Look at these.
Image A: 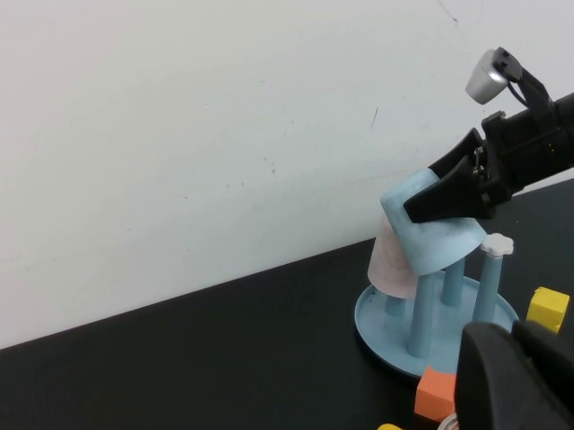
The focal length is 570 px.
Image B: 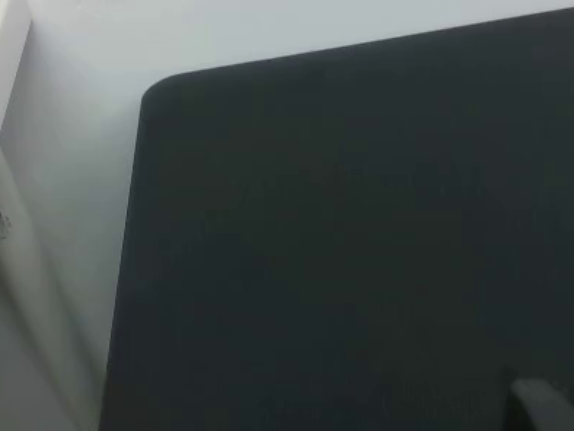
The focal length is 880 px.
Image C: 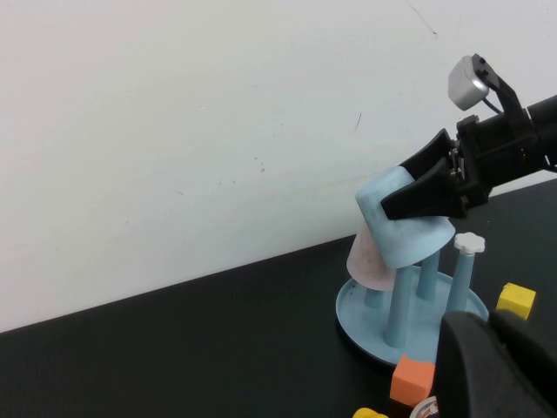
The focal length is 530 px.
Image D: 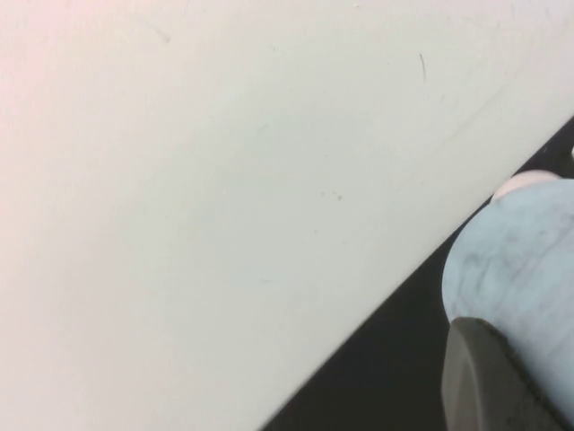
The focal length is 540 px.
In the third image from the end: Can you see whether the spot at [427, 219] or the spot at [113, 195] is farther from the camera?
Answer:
spot at [113, 195]
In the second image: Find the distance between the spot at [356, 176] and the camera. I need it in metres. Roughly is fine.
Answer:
0.53
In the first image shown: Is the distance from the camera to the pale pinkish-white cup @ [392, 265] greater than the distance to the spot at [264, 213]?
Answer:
No
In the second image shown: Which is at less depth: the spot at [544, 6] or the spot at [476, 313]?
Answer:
spot at [476, 313]
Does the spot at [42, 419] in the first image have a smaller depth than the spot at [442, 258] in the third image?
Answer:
Yes
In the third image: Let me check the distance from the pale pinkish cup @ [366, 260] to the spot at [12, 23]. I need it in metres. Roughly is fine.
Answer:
0.44
